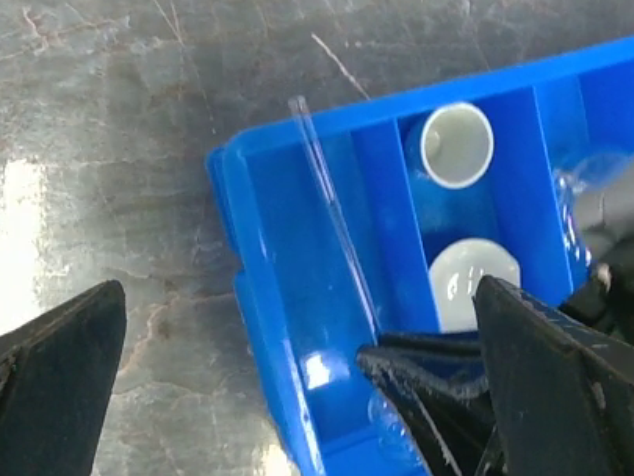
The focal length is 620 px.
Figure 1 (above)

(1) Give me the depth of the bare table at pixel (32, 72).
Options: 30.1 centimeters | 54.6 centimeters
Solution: 30.1 centimeters
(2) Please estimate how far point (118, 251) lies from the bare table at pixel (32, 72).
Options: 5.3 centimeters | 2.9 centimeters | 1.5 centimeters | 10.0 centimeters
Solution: 10.0 centimeters
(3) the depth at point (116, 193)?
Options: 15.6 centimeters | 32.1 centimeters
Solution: 32.1 centimeters
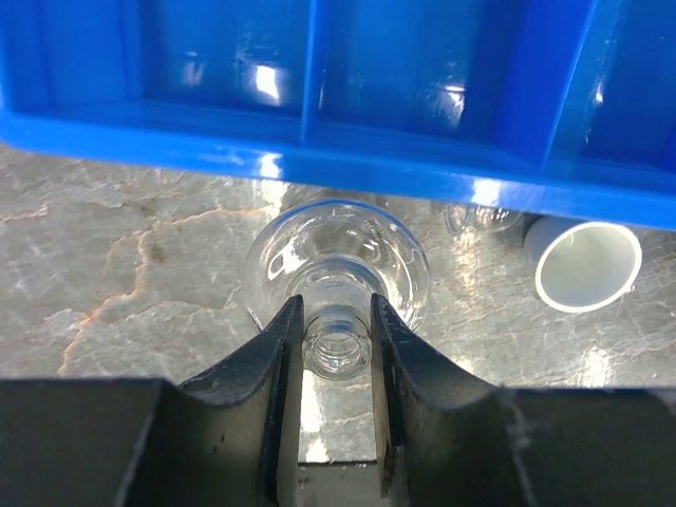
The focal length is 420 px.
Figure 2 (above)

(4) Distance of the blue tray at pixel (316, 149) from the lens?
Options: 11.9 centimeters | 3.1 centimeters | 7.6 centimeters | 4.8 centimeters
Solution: 11.9 centimeters
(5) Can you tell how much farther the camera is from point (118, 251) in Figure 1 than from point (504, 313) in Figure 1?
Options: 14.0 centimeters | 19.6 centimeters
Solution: 19.6 centimeters
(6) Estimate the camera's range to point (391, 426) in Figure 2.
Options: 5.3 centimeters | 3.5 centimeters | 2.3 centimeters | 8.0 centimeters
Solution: 8.0 centimeters
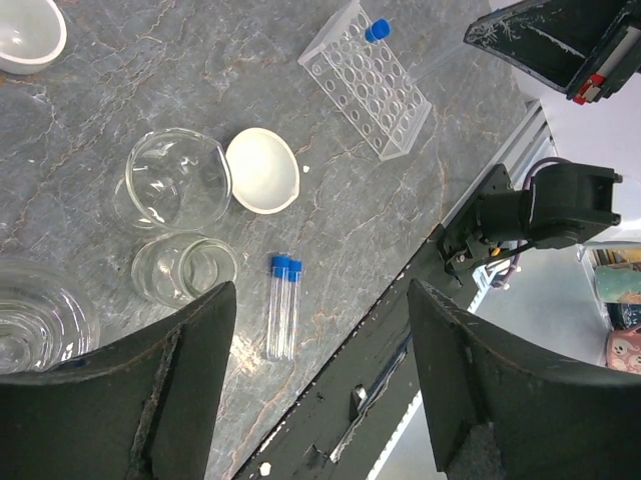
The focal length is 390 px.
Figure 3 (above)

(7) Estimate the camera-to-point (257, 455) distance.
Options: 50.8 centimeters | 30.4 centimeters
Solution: 30.4 centimeters
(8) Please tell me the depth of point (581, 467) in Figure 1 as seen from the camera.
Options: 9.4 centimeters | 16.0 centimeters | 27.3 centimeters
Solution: 9.4 centimeters
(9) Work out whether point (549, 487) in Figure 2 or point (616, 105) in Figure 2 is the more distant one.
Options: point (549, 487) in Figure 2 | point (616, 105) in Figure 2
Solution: point (616, 105) in Figure 2
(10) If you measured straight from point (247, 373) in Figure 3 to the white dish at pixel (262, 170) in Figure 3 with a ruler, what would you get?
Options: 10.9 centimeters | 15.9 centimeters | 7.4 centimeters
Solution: 15.9 centimeters
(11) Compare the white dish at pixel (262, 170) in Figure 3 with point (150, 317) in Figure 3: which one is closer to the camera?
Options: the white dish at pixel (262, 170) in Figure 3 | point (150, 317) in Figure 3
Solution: point (150, 317) in Figure 3
